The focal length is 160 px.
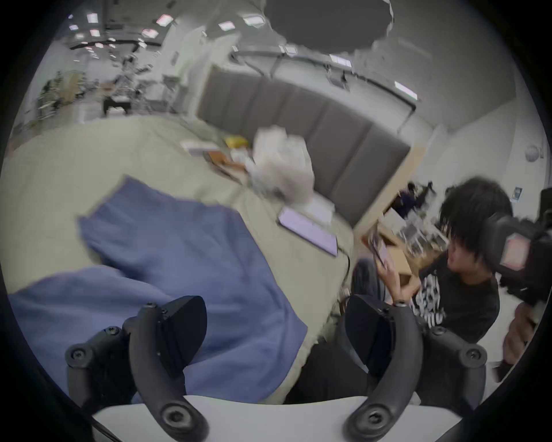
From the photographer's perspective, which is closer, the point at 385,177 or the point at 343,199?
the point at 385,177

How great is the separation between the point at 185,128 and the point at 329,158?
63.5 cm

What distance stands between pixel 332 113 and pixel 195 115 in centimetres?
87.1

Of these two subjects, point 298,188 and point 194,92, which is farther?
point 194,92

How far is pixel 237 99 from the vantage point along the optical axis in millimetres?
640

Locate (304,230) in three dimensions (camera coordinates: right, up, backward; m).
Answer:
(0.067, -0.021, -0.382)

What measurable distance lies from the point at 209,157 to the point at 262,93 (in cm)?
40.8

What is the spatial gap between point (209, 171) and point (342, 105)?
49.4 centimetres

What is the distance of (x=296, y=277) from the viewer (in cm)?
26.7

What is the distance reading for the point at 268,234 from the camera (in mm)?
318

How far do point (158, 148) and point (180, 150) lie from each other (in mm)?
71

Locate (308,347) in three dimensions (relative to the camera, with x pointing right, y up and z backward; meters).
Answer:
(0.043, -0.172, -0.176)

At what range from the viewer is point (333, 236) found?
42.4 centimetres

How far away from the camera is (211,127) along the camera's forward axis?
742mm

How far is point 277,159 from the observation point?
0.39 meters

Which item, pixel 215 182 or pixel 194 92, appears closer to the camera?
pixel 215 182

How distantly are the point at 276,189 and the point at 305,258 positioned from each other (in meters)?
0.21

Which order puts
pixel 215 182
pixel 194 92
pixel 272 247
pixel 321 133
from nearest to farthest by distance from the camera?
pixel 272 247
pixel 215 182
pixel 321 133
pixel 194 92

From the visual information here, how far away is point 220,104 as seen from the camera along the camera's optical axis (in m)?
0.70

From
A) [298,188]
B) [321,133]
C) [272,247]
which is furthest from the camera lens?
[321,133]

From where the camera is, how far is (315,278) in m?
0.29

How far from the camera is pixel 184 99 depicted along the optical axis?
8.079 feet

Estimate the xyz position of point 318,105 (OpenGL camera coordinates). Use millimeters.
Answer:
(151, 419, -483)
